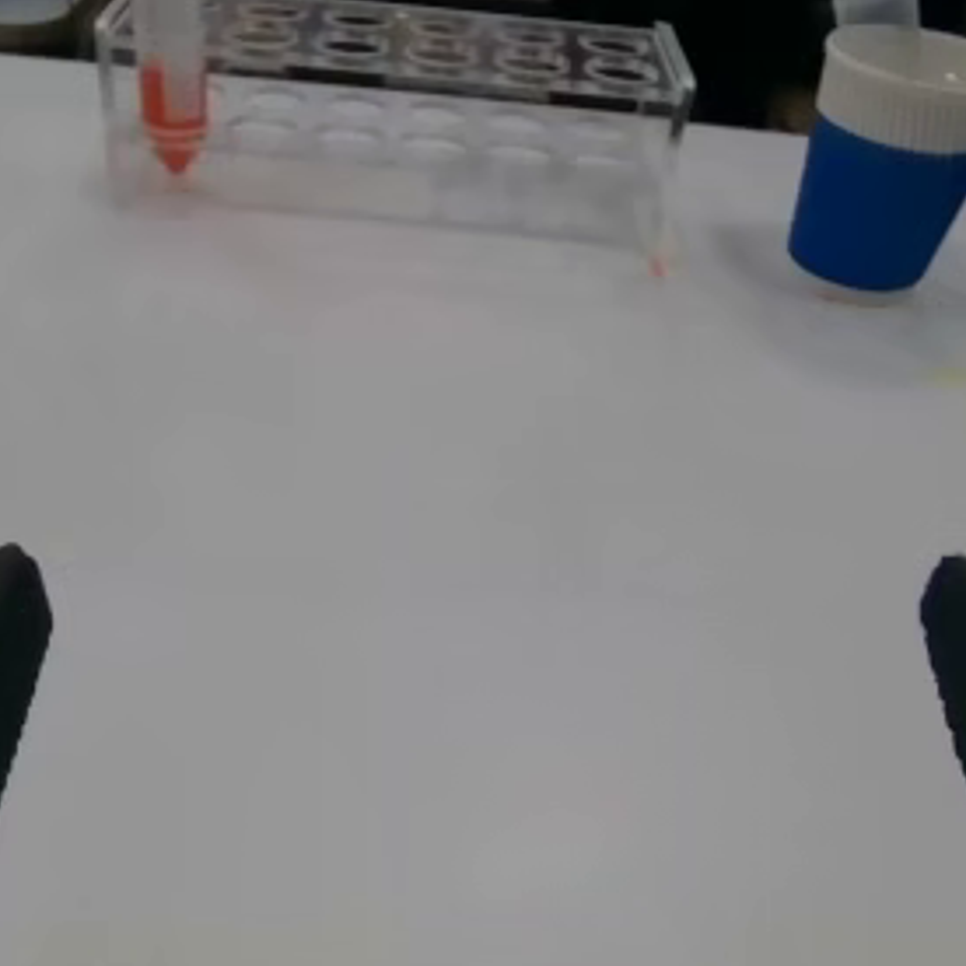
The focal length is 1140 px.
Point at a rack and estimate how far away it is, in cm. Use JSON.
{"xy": [411, 82], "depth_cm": 48.0}
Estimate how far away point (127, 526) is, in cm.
34.4
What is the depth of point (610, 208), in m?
0.50
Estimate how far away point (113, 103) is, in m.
0.48
